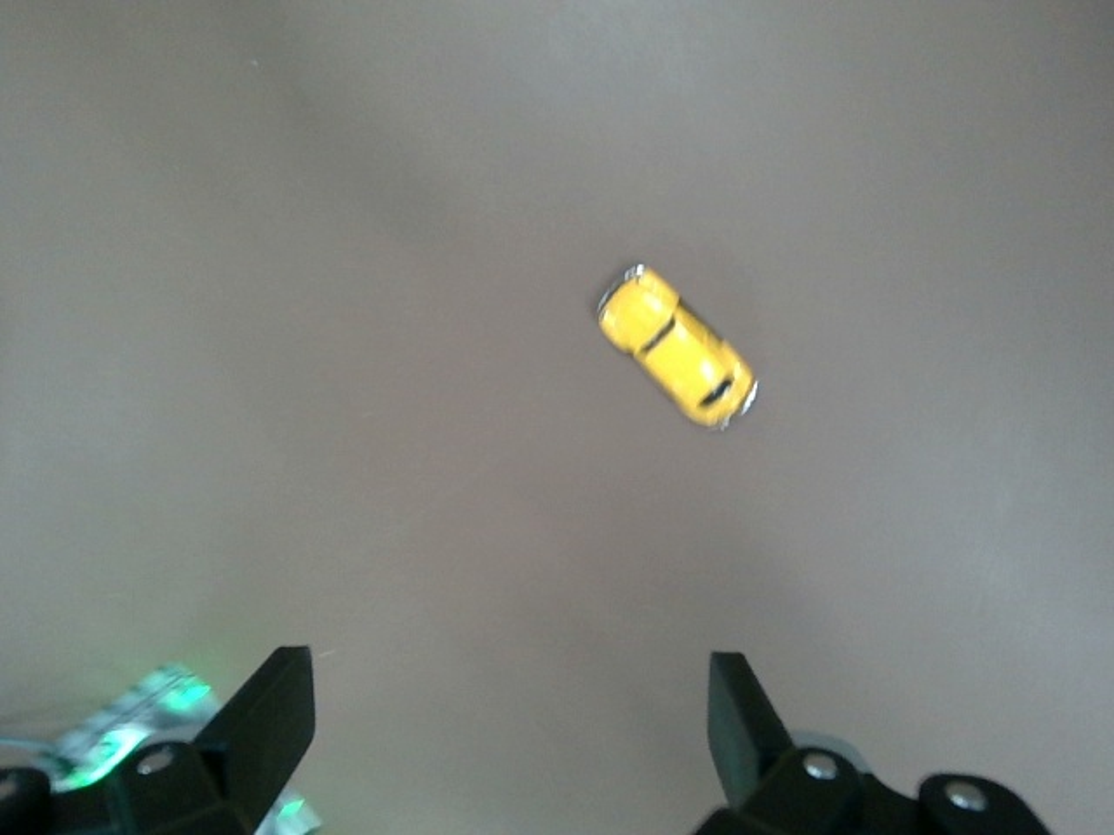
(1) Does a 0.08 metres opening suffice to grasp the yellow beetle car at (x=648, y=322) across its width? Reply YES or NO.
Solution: YES
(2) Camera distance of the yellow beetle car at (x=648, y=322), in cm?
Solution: 40.2
